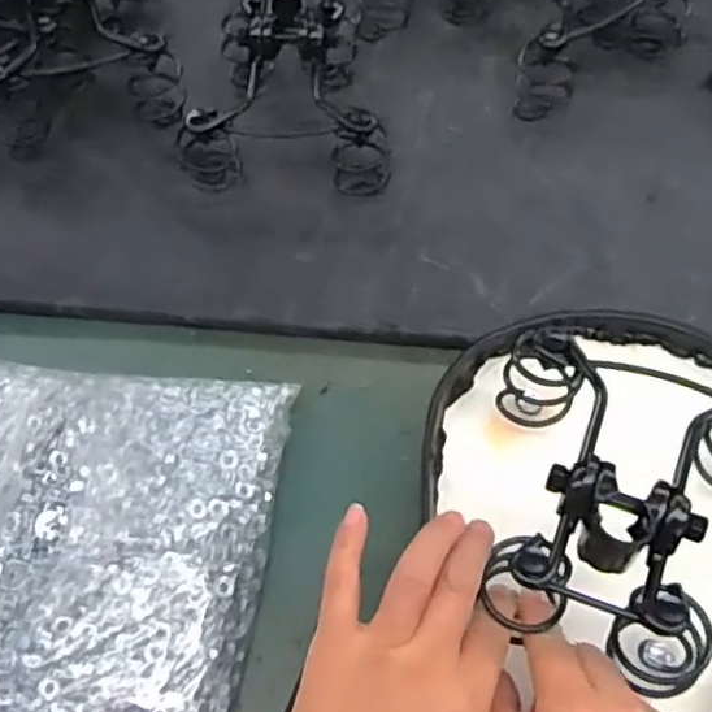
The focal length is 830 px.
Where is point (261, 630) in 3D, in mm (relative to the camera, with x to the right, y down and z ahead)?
(-55, 162, 474)

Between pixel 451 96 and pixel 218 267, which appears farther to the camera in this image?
pixel 451 96

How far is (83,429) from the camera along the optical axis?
50.2 centimetres

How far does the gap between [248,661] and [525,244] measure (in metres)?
0.34

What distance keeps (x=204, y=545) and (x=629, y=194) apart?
397mm

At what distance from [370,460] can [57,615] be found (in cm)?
20.9

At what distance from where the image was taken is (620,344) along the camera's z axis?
1.709 feet

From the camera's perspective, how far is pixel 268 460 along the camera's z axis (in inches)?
20.15

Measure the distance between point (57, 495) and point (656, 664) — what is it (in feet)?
1.13

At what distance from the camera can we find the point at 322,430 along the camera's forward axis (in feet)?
1.78

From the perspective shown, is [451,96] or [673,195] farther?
[451,96]

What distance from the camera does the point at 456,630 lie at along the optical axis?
356 millimetres

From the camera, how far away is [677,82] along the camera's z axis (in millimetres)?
682

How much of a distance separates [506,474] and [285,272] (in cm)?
22.0

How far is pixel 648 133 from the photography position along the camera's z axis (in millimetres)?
650

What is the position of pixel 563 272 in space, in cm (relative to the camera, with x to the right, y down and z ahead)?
(14.5, -5.8, 58.7)

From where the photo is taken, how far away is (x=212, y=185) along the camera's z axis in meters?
0.63

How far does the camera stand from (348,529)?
384 millimetres

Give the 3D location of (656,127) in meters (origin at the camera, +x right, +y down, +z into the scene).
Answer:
(0.231, -0.174, 0.653)

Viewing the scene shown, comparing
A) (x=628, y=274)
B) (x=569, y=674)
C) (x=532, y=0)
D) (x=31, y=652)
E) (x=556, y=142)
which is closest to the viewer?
(x=569, y=674)

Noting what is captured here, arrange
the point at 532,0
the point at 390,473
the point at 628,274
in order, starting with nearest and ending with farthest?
the point at 390,473 < the point at 628,274 < the point at 532,0

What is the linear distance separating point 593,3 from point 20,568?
607mm

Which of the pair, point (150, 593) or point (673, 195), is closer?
point (150, 593)
